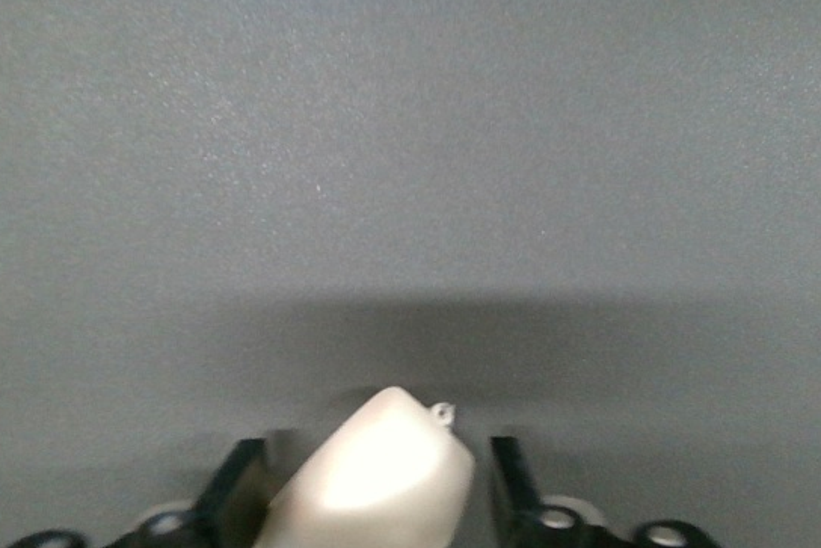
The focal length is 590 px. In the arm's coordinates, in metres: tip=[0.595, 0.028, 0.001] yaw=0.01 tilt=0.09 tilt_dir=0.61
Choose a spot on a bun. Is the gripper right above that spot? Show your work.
Bun: at (359, 512)
Going straight down, the gripper lands at: (380, 490)
Offset right in the picture ≈ -0.004 m
Offset up in the picture ≈ 0.009 m (as if seen from straight overhead; perspective puts the point's pixel below the landing spot)
Picture right, in the arm's axes = (cos(yaw), sin(yaw)) = (cos(0.01), sin(0.01)) = (1.000, 0.010)
Picture up, in the arm's axes = (-sin(yaw), cos(yaw)) = (-0.010, 1.000)
Move = offset right × picture right + offset up × picture up = -0.004 × (1.000, 0.010) + 0.009 × (-0.010, 1.000) = (-0.004, 0.009) m
Goal = tip + move = (0.595, 0.028) + (-0.004, 0.009) = (0.591, 0.037) m
Distance to move = √((-0.004)² + 0.009²) = 0.010 m
Lined up (within 0.02 m)? 0.010 < 0.02, so yes
